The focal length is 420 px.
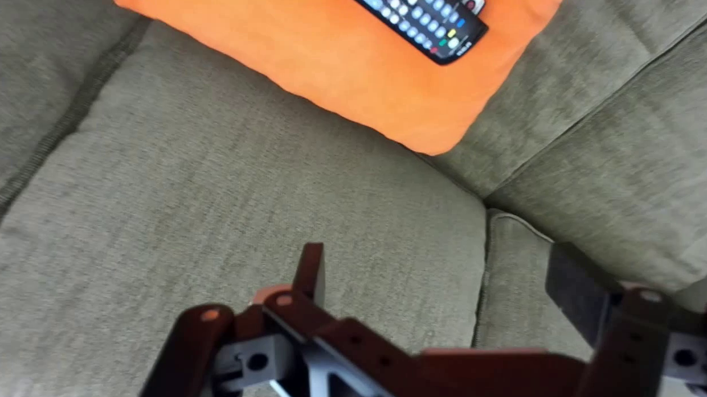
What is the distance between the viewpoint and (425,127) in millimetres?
440

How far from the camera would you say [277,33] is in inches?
14.16

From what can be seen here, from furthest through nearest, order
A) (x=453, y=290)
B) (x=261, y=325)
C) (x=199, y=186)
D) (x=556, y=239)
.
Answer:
(x=556, y=239) > (x=453, y=290) > (x=199, y=186) > (x=261, y=325)

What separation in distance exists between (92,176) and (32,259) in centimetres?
8.5

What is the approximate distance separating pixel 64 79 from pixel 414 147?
361 millimetres

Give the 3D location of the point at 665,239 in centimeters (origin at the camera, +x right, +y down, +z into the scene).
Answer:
(56.1, 7.4, 74.4)

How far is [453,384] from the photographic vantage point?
78 millimetres

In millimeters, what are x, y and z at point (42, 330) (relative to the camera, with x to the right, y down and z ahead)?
(-257, 110, 348)

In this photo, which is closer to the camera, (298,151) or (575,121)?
(298,151)

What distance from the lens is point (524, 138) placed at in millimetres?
649

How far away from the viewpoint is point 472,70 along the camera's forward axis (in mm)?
391

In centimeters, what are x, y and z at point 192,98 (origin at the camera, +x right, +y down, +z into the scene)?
(-17.3, -10.8, 45.2)

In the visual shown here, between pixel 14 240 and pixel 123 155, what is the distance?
0.371 ft

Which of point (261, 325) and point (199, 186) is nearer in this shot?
point (261, 325)

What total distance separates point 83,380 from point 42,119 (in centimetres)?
24.0

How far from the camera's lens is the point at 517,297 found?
0.602 m

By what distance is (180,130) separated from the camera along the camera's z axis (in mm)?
437

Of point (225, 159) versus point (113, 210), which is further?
point (225, 159)

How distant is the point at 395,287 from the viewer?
0.493 m

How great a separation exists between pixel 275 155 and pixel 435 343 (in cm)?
29.3

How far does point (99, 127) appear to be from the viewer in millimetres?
418

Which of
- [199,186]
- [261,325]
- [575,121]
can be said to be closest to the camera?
[261,325]
